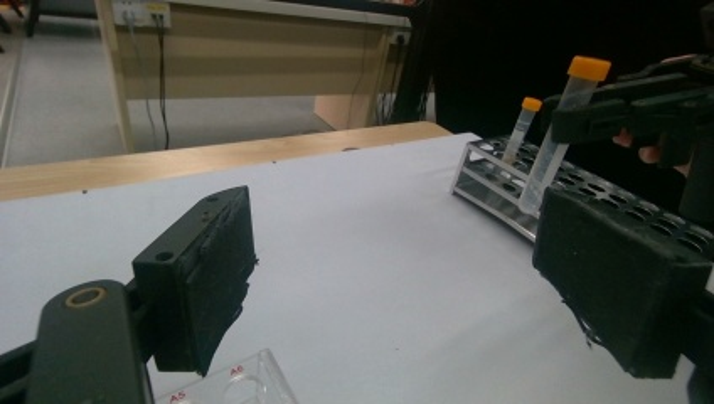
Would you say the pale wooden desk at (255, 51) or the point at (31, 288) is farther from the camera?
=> the pale wooden desk at (255, 51)
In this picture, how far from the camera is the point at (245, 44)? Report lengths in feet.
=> 4.8 ft
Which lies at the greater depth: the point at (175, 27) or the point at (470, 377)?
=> the point at (175, 27)
